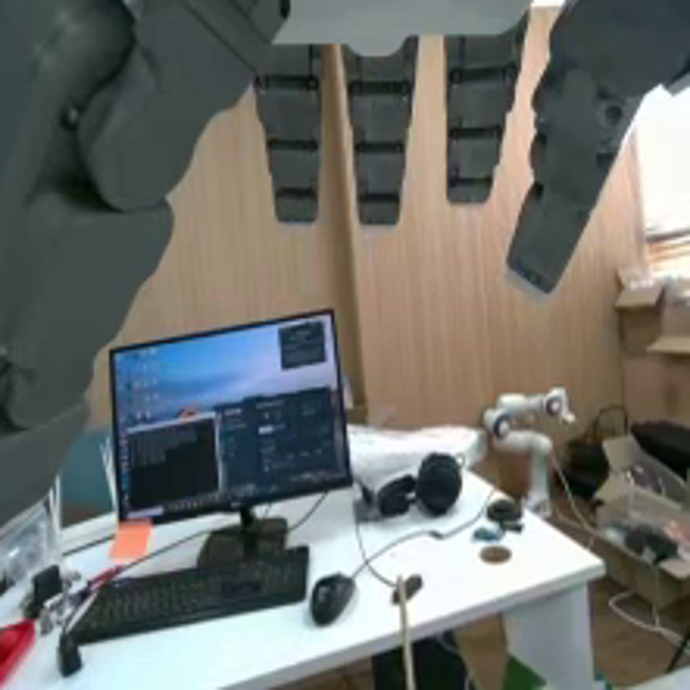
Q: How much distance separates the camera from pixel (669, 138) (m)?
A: Looks like 2.8 metres.
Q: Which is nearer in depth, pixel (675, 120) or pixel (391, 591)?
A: Pixel (391, 591) is closer.
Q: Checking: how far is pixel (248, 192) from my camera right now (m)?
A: Maybe 2.7 metres.
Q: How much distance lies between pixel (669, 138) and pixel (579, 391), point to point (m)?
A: approx 1.4 metres
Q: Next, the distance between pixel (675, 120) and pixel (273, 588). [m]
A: About 3.4 metres.
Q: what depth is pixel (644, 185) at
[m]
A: 3.0 metres or so.
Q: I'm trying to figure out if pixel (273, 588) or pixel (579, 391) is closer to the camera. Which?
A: Pixel (273, 588) is nearer.
